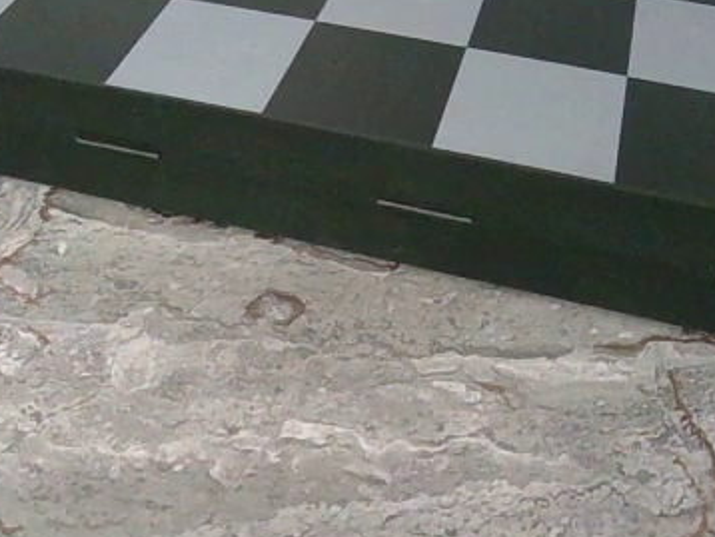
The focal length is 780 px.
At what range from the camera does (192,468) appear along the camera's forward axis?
0.542 ft

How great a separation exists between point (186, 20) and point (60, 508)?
12.4 centimetres

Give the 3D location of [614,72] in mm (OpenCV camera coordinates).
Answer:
(63, -48, 194)

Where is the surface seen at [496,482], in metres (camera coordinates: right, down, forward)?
(0.030, 0.046, 0.164)

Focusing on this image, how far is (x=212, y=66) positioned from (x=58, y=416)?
9.0 cm

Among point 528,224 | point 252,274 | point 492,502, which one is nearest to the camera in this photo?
point 492,502

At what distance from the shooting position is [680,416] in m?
0.175

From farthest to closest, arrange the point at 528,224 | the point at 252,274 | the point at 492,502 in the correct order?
the point at 252,274 > the point at 528,224 > the point at 492,502

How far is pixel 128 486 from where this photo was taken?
0.531 ft

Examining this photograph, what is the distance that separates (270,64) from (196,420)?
0.087 m

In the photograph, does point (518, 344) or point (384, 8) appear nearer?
point (518, 344)

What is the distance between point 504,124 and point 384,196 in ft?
0.105

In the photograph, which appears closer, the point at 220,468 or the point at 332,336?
the point at 220,468

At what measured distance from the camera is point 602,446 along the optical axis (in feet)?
0.559

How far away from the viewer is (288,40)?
20.1 cm

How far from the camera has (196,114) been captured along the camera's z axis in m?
0.186

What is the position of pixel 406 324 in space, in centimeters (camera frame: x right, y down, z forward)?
(1.2, 1.4, 19.2)

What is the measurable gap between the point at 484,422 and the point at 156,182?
10.5 centimetres

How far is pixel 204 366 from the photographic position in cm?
18.3

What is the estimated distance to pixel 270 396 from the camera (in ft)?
0.583

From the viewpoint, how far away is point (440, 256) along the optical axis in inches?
7.79

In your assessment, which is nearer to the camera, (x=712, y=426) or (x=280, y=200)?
(x=712, y=426)

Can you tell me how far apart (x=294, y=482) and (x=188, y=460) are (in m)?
0.024
